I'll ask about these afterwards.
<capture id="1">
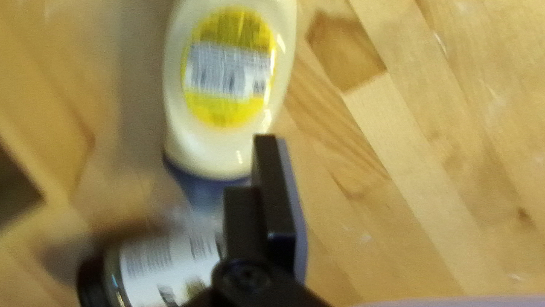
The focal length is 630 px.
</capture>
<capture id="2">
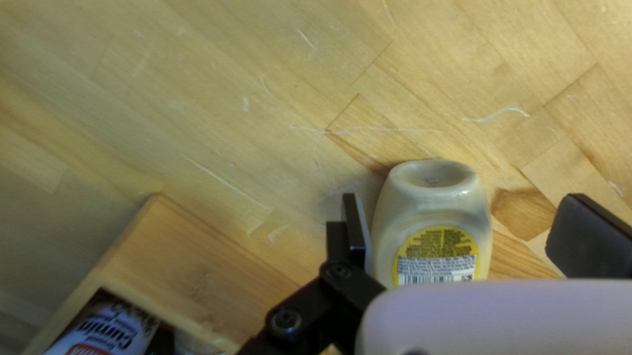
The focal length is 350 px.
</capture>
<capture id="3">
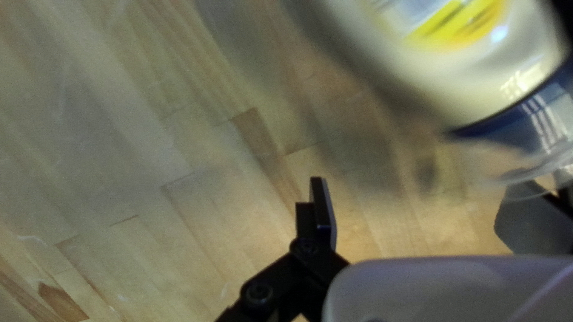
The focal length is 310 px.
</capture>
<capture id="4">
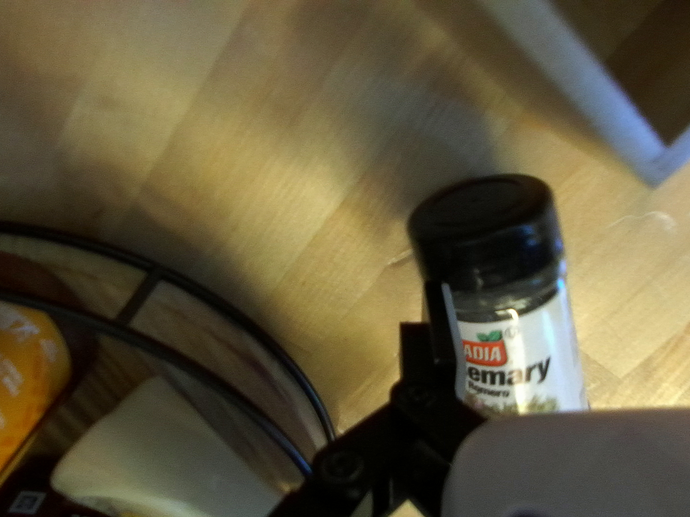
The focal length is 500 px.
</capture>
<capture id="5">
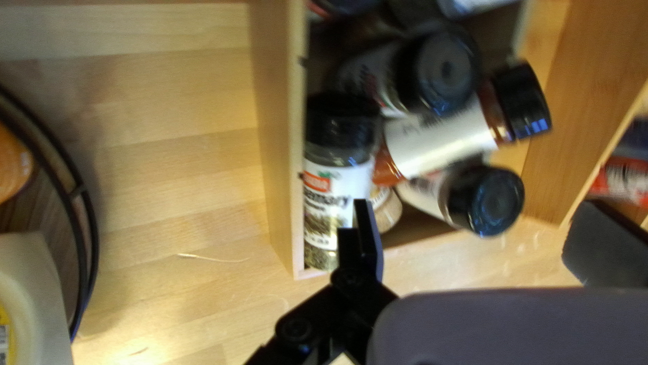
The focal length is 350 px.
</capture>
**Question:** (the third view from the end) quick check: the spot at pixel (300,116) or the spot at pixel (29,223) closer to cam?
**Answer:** spot at pixel (300,116)

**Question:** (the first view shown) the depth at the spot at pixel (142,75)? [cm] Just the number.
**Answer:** 33.5

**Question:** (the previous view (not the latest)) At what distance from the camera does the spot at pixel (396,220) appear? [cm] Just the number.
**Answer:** 17.8

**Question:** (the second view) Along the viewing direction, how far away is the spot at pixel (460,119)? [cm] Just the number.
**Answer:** 17.9

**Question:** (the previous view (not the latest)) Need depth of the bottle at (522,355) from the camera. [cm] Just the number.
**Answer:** 14.8

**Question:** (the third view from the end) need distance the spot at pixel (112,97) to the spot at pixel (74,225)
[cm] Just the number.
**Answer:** 11.0

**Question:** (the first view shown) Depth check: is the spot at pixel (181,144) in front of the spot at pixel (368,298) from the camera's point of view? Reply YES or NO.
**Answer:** YES.

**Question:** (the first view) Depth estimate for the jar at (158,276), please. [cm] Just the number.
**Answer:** 34.7

